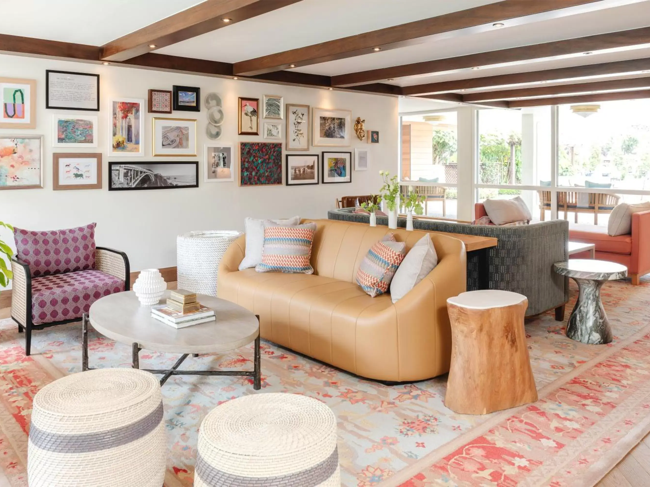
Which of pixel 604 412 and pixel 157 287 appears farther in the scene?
pixel 157 287

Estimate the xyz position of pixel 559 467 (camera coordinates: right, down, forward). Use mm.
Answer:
(1041, 997, 2508)

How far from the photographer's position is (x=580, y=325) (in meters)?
4.30

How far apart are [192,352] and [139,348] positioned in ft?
1.29

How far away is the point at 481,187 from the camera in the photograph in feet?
36.8

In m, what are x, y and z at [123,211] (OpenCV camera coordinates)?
(-2.20, -0.35, 6.24)

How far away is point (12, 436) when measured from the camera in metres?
2.88

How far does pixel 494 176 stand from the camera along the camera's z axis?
11.1m

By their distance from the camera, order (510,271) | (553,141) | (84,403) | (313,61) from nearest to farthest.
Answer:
(84,403)
(510,271)
(313,61)
(553,141)

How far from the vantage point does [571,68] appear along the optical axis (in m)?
7.14

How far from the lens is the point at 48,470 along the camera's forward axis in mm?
2066

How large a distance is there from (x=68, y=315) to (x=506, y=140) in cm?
894

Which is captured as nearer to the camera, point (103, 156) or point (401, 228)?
point (401, 228)

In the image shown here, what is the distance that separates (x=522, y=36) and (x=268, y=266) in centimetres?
327

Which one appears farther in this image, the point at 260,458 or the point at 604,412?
the point at 604,412

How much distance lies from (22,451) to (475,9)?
161 inches

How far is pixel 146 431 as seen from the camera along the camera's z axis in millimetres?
2198

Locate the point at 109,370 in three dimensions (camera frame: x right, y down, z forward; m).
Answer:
(-0.93, 0.55, 2.49)

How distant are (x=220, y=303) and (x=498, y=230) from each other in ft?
7.15

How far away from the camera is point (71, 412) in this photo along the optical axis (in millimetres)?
2092

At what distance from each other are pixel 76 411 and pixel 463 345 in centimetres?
192

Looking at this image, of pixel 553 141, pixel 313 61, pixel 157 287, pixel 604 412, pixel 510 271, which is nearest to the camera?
pixel 604 412

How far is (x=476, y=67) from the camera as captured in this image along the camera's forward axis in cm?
636
